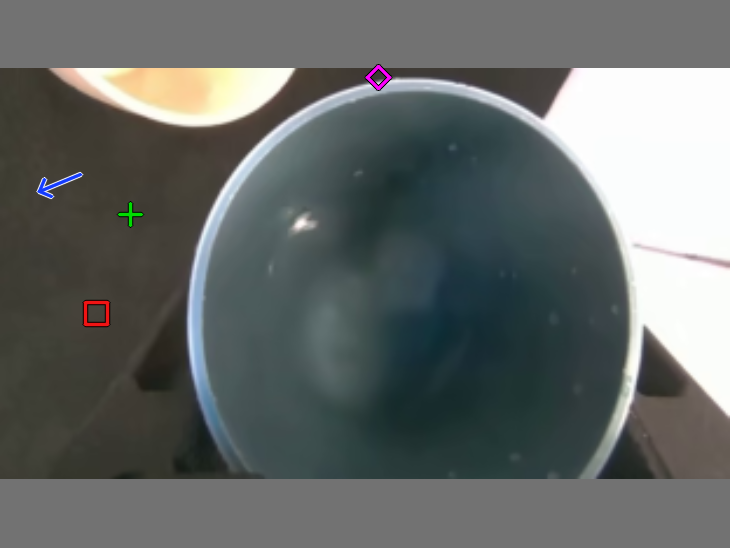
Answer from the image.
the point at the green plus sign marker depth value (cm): 22.4
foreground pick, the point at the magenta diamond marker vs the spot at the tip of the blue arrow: spot at the tip of the blue arrow
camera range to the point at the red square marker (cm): 22.7
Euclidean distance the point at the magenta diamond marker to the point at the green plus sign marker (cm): 17.2
